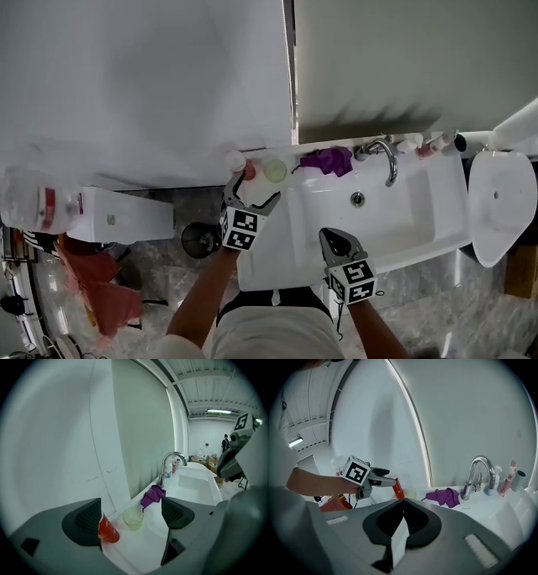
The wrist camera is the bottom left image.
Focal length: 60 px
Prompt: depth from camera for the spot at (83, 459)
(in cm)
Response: 17.2 centimetres

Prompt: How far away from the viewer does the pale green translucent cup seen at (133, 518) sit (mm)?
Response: 258 millimetres

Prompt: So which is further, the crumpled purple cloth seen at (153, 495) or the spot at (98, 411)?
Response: the crumpled purple cloth seen at (153, 495)

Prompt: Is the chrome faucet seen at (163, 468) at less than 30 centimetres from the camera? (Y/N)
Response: N

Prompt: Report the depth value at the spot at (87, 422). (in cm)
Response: 15.6 centimetres

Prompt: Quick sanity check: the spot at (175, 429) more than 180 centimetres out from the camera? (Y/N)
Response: N

